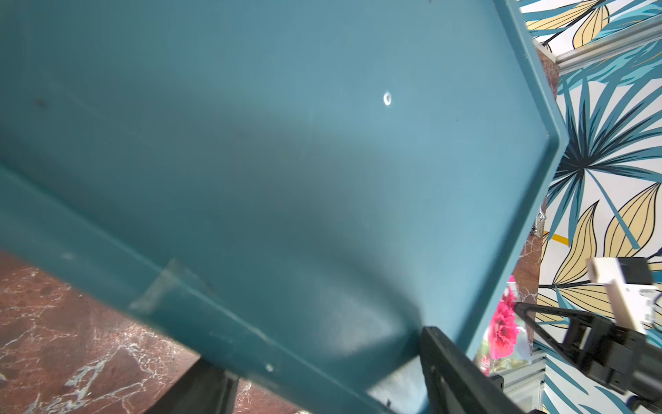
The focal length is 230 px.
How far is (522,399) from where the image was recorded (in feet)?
1.872

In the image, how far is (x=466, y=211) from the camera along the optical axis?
0.116 metres

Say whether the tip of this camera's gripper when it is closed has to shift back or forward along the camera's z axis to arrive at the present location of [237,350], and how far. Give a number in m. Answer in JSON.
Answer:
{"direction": "back", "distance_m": 0.029}

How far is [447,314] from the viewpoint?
110 millimetres

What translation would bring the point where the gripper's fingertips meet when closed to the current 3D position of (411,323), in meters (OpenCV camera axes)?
(0.037, 0.000, 0.010)

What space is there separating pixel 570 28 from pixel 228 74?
0.828 m

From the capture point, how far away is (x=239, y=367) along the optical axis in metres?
0.066

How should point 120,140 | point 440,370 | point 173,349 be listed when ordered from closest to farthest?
1. point 120,140
2. point 440,370
3. point 173,349

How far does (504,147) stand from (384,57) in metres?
0.092

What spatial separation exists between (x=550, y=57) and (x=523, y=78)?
710mm

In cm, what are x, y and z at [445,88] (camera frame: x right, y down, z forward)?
(5.4, -5.1, 10.8)

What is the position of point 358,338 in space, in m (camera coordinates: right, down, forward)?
(0.012, 0.051, 0.095)

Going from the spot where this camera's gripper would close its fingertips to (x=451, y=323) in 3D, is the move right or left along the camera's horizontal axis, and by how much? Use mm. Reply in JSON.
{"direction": "right", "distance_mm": 59}

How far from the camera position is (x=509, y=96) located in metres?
0.131

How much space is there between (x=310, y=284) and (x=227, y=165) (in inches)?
1.87

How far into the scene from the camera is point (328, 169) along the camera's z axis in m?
0.081

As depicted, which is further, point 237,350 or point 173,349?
point 173,349

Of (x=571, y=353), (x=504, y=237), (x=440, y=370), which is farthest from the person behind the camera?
(x=571, y=353)

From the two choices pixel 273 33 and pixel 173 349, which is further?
pixel 173 349

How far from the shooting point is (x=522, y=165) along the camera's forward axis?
0.141 meters

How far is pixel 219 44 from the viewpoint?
0.061 m

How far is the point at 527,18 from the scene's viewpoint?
1.688ft

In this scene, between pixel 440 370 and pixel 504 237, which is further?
pixel 504 237

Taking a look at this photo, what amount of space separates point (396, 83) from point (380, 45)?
0.015m

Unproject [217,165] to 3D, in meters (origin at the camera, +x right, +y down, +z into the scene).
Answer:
(-0.031, -0.010, 0.064)

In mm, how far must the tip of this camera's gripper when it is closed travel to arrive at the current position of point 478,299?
82

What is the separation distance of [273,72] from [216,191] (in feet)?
0.121
